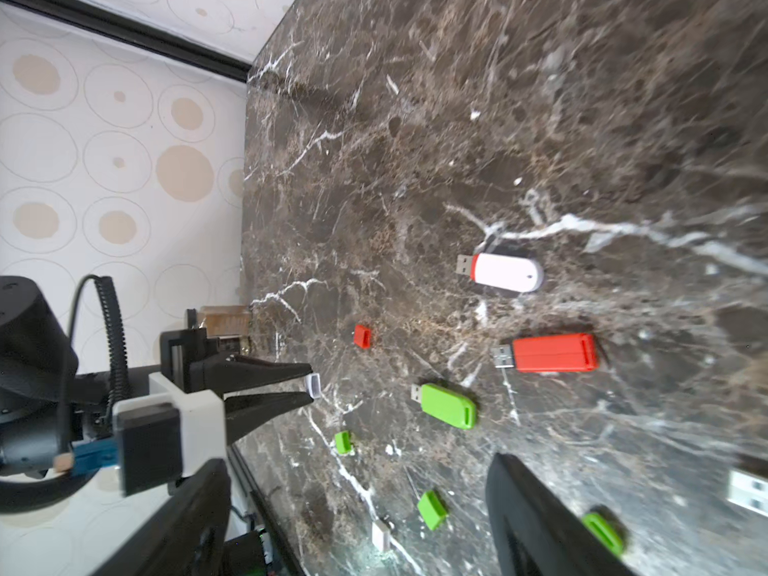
sideways alignment to the small white usb drive - Right 3 in.
remaining stroke from fingertips to the small white usb drive - 4 in.
